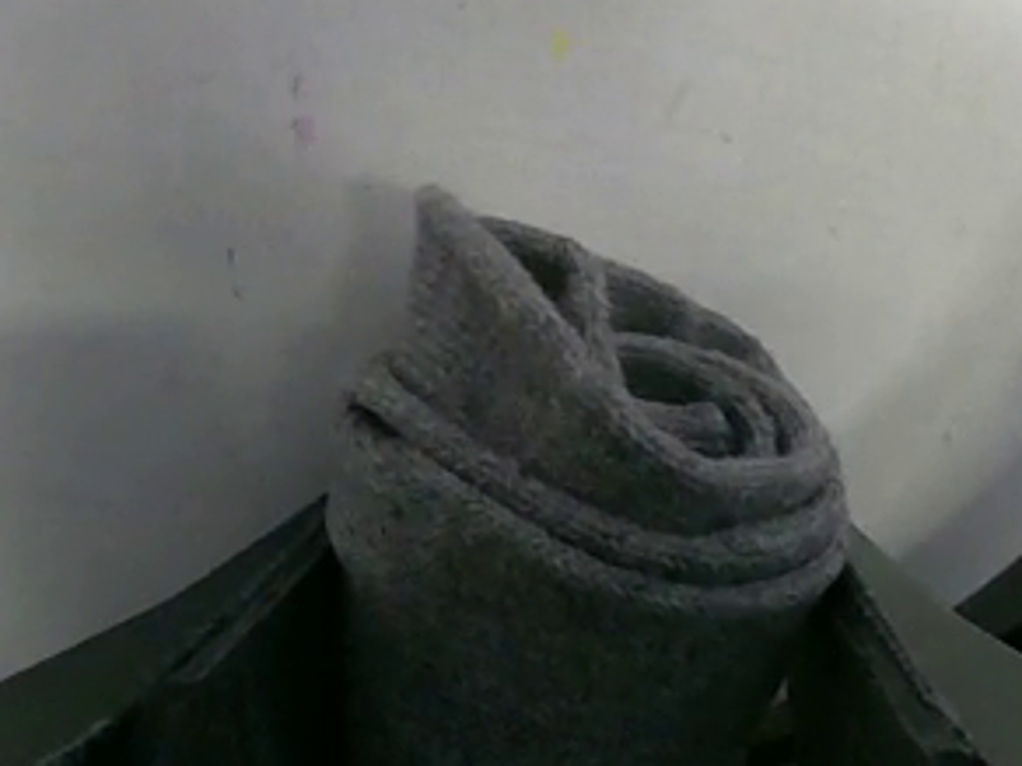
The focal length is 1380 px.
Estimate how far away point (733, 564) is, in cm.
11.1
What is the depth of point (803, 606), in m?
0.12
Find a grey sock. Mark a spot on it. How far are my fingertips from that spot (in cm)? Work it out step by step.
Where the fingertips would meet: pixel (570, 525), depth: about 14.9 cm
Grey sock: pixel (586, 512), depth: about 10.9 cm
Ahead = object depth - fingertip depth = 10.9 - 14.9 = -4.0 cm
Right of the fingertips: about 0.3 cm
Down from the fingertips: about -0.6 cm
Total distance = sqrt(ahead^2 + right^2 + down^2) = sqrt((-4.0)^2 + 0.3^2 + (-0.6)^2) = 4.1 cm
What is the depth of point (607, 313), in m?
0.12
